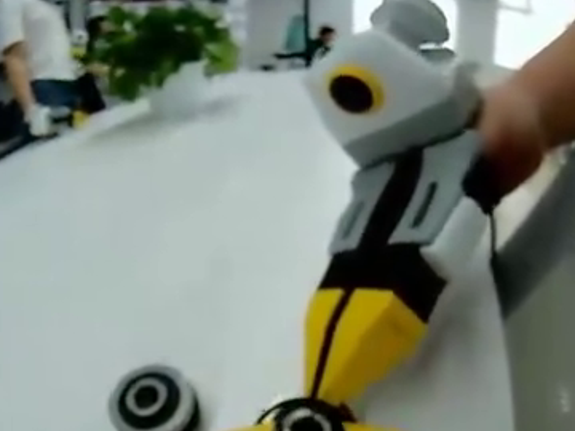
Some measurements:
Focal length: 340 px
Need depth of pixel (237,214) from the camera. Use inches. Maybe 12.1 inches.
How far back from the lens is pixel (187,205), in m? 0.332 metres.
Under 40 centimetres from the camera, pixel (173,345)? yes
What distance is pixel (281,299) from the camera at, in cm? Roughly 20.6 centimetres from the viewpoint.
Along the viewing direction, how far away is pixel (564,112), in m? 0.161 metres or so.
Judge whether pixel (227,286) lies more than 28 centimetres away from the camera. no
